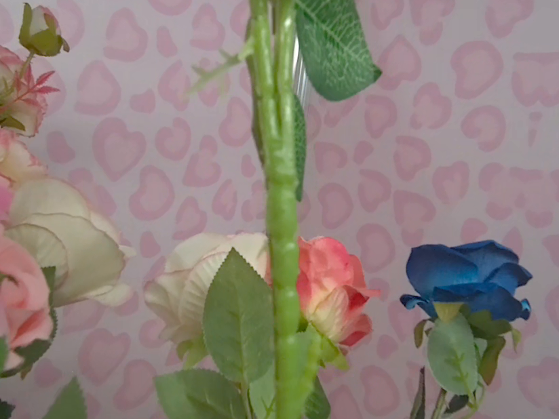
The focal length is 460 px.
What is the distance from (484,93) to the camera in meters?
0.603

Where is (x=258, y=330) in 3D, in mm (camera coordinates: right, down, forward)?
(-11, 58, 231)

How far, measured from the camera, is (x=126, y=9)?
58.0cm

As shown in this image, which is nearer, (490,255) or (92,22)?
(490,255)

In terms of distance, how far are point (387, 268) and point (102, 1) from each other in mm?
521

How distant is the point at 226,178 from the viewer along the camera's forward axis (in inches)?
29.01

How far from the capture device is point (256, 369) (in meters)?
0.227

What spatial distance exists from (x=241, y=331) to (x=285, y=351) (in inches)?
5.46

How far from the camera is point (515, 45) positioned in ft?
1.897

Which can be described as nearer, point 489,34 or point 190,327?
point 190,327

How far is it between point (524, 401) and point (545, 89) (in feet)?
1.196

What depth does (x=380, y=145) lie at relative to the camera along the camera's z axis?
0.705 m

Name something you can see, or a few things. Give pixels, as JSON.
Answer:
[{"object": "pale blue peony stem", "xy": [284, 224]}]

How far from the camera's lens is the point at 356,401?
73.3 cm

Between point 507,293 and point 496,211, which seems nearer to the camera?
point 507,293

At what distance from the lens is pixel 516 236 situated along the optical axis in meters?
0.577

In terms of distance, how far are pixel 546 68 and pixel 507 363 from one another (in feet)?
1.152

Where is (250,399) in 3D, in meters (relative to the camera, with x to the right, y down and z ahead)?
(-0.014, 0.087, 0.222)
